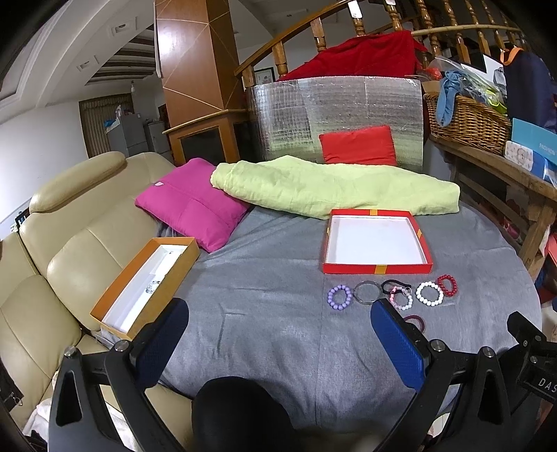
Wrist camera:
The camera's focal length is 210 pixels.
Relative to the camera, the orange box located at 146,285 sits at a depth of 523 mm.
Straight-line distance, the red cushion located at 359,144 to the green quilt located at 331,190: 546 mm.
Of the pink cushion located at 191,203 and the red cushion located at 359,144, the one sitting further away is the red cushion.
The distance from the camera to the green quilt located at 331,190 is 678 mm.
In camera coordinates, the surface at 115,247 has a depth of 561 mm.
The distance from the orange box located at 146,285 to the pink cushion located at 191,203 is 308 mm.
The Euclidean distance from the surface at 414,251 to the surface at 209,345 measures 533 mm.
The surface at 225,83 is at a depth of 913 mm.
